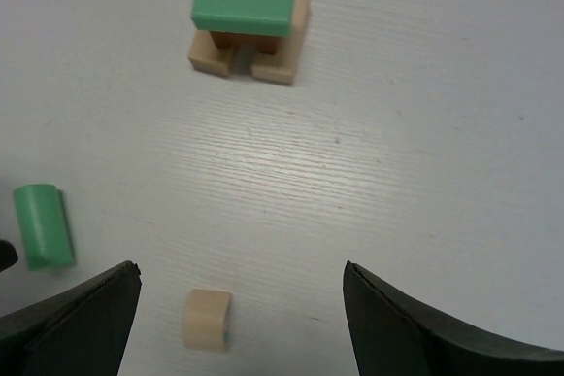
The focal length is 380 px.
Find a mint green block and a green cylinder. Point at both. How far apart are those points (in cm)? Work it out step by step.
Mint green block: at (252, 13), depth ≈ 22.2 cm
Green cylinder: at (39, 207), depth ≈ 26.9 cm
Difference across the image ≈ 18.9 cm
Depth difference = 26.9 - 22.2 = 4.7 cm
Straight-line distance = √(difference across the image² + depth difference²) = √(18.9² + 4.7²) = 19.5 cm
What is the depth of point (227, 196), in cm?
28.0
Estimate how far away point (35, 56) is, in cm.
30.2
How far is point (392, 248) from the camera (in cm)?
26.5
